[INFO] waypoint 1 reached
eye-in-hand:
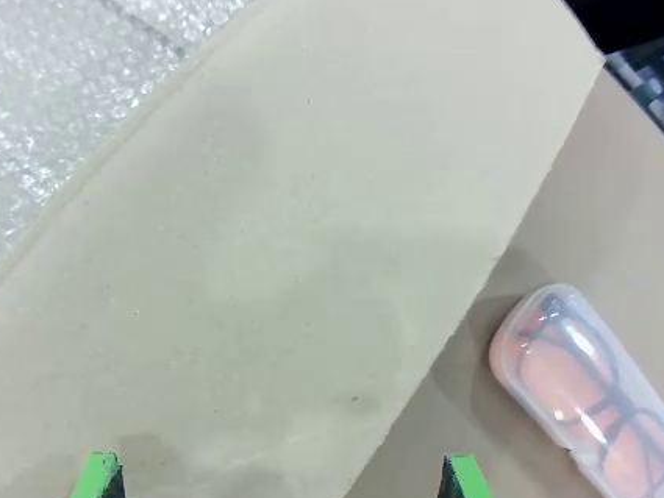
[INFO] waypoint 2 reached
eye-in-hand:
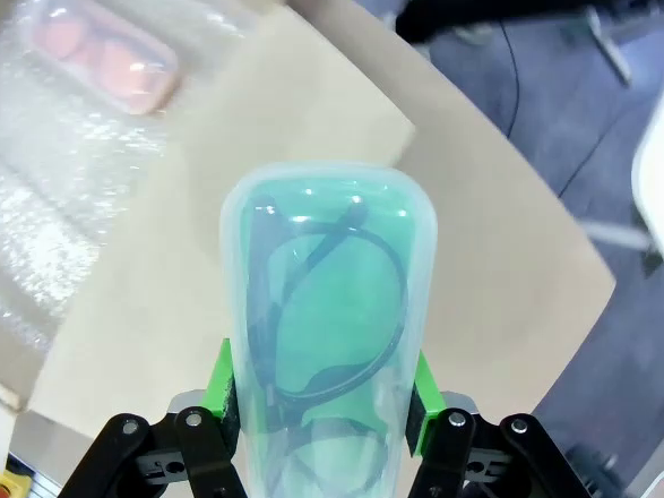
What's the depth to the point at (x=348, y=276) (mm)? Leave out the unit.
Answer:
112
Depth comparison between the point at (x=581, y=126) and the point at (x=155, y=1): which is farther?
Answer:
point at (x=581, y=126)
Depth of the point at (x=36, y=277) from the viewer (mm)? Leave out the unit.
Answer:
305
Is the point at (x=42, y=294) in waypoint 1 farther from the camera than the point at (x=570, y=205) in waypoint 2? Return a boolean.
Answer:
false
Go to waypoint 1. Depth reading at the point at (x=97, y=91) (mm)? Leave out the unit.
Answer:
240
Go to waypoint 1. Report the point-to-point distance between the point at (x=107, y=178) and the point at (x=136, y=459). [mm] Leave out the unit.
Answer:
79
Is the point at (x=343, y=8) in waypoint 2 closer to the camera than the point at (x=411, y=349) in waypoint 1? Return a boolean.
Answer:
false
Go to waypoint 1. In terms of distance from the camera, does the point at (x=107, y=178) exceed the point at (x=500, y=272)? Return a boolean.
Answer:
false
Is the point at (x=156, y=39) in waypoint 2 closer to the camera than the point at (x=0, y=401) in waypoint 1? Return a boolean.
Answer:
false
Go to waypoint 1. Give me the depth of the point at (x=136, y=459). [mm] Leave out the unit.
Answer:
145
